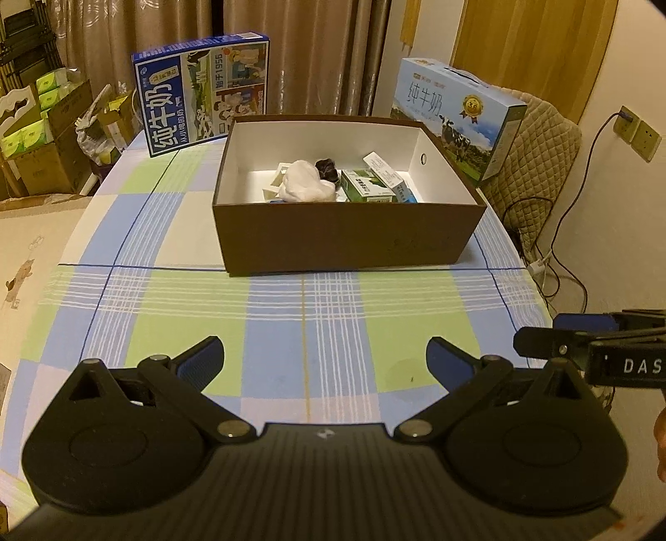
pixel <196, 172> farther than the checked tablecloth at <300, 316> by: 16.8 centimeters
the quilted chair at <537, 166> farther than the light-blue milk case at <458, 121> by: 18.9 centimeters
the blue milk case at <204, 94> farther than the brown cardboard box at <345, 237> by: 15.6 centimeters
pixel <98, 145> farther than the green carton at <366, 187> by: 42.6 centimeters
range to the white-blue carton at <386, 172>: 49.6 centimeters
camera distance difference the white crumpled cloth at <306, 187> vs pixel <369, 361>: 9.5 centimeters
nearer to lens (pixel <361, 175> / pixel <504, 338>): pixel <504, 338>
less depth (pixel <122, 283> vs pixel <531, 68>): pixel <122, 283>
